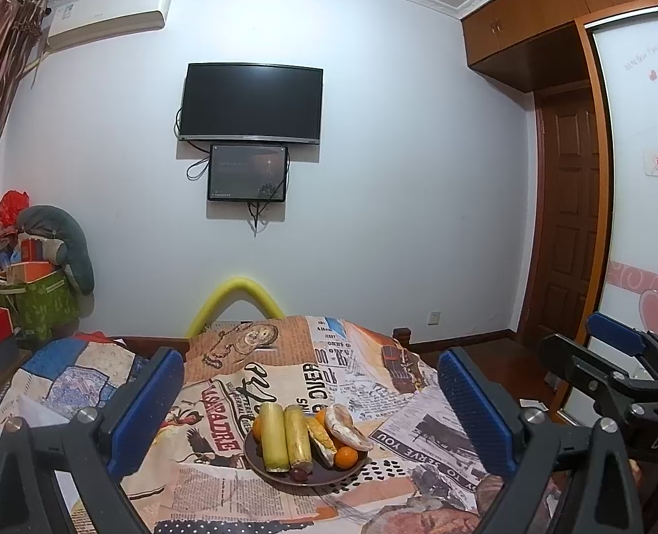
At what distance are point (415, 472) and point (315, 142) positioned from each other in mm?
1492

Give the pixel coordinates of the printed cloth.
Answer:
[290, 529]

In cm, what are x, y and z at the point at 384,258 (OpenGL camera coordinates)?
(33.2, 4.8, -182.1)

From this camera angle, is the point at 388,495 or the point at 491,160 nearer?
the point at 388,495

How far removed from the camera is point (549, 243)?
1866 millimetres

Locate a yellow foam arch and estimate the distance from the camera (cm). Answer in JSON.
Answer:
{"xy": [237, 285], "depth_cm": 158.2}

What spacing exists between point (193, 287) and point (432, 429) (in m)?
1.424

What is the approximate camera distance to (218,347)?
831 millimetres

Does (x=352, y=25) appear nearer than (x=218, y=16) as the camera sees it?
No

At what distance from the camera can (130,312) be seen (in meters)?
1.482

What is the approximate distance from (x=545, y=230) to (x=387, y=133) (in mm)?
1410

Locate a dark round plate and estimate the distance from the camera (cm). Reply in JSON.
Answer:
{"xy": [261, 470], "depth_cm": 36.4}

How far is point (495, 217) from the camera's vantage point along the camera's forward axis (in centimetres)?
199.1

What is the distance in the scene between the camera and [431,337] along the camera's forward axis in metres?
2.062

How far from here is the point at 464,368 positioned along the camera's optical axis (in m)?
0.090

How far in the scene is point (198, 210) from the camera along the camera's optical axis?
1.491m

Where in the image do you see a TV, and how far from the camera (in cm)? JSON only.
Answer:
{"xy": [250, 105], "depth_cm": 137.2}

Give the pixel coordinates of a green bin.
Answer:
[35,299]

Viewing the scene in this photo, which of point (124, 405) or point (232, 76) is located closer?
point (124, 405)

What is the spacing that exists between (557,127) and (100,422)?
261.0 centimetres

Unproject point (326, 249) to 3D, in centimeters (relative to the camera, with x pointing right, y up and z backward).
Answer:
(-1.4, 9.8, -171.5)

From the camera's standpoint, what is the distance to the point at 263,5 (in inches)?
51.08

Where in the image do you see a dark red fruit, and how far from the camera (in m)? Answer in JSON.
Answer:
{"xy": [298, 475], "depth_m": 0.354}
